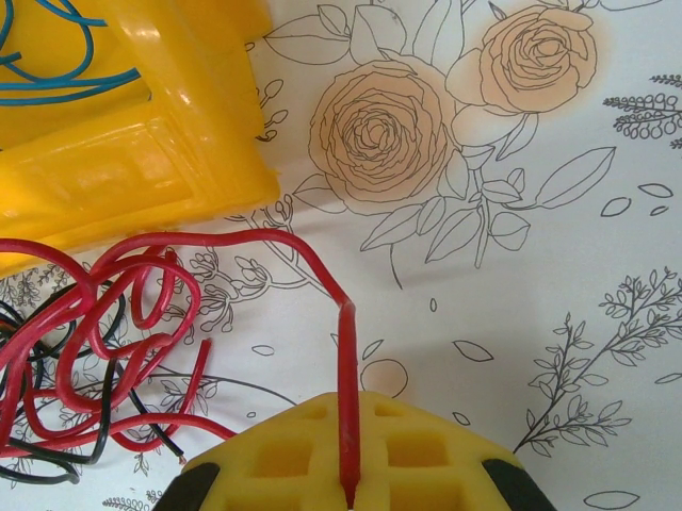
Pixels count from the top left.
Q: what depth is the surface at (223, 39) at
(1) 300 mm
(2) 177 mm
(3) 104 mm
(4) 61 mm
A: 3
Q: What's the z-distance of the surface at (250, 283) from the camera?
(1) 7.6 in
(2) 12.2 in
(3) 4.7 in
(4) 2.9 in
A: 3
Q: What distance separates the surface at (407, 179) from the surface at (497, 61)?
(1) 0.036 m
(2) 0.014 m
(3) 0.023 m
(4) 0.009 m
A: 1
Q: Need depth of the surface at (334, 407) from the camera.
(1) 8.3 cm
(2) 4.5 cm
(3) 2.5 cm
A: 1
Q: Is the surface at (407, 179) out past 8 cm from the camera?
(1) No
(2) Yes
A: 2
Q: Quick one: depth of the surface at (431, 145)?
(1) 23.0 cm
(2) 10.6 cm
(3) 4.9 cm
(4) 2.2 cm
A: 2
